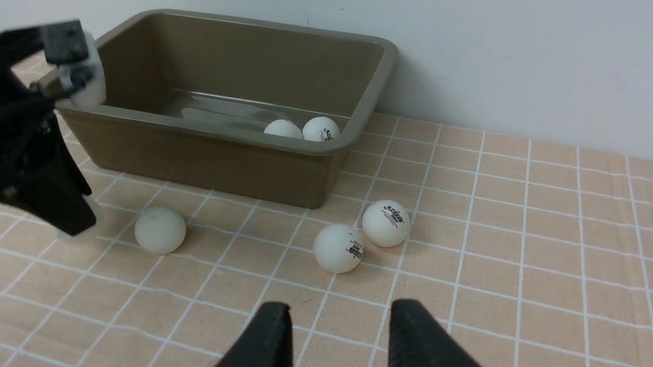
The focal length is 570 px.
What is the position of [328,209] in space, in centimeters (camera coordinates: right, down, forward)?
(0.2, 2.5, 52.9)

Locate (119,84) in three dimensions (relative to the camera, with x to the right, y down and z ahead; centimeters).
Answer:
(-22.7, -10.9, 62.8)

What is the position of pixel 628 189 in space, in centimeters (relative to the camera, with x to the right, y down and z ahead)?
(29.3, 0.6, 55.4)

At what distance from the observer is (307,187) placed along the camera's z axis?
50.0 centimetres

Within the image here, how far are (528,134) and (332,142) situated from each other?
0.281m

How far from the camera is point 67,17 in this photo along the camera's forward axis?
2.508ft

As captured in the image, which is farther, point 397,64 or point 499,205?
point 397,64

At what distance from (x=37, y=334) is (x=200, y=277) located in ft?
0.401

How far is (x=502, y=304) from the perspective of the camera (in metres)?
0.438

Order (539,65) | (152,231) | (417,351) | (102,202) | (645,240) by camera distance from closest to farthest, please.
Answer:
(417,351)
(152,231)
(645,240)
(102,202)
(539,65)

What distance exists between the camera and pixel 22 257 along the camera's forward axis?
0.478 m

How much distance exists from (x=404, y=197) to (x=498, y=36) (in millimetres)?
194

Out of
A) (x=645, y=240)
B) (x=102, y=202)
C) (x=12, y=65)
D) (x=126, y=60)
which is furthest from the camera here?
(x=126, y=60)

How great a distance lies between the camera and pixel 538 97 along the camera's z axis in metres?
0.603

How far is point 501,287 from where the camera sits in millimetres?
453

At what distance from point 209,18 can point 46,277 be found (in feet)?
1.106

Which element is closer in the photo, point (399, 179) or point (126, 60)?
point (399, 179)

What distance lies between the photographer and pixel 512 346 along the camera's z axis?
1.336 feet

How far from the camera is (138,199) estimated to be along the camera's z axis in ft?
1.771

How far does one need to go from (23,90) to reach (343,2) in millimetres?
353

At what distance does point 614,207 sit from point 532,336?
0.190 metres

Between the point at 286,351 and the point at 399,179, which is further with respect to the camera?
the point at 399,179

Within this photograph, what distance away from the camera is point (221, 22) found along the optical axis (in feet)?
2.107
